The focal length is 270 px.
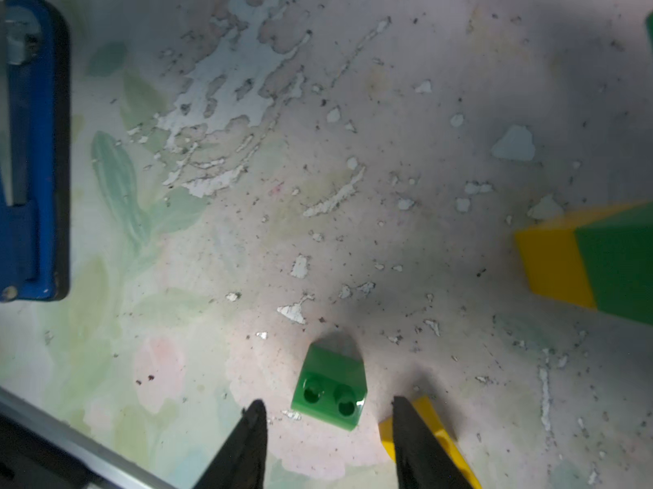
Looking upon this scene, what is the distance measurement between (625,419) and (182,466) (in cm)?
24.4

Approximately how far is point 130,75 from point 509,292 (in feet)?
0.777

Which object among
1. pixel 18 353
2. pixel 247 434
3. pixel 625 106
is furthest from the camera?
pixel 18 353

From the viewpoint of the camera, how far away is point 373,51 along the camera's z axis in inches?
5.91

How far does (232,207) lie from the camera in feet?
0.508

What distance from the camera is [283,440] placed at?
0.154m

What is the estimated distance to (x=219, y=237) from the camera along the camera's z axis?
15.5 centimetres

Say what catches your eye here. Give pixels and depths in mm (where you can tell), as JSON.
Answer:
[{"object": "small green brick", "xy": [329, 391], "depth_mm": 123}, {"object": "yellow brick", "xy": [436, 427]}]

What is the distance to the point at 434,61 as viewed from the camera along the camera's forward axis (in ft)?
0.486

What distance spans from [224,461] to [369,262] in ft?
0.346

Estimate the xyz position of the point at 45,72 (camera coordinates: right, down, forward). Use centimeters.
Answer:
(-15.2, -8.6, 14.9)

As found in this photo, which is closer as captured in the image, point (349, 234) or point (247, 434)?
point (247, 434)

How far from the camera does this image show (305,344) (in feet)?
0.500

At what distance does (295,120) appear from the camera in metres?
0.153

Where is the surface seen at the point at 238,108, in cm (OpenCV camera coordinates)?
(-4.9, -7.0, 15.5)

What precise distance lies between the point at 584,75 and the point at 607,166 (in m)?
0.044

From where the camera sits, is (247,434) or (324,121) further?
(324,121)

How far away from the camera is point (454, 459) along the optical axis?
122 millimetres
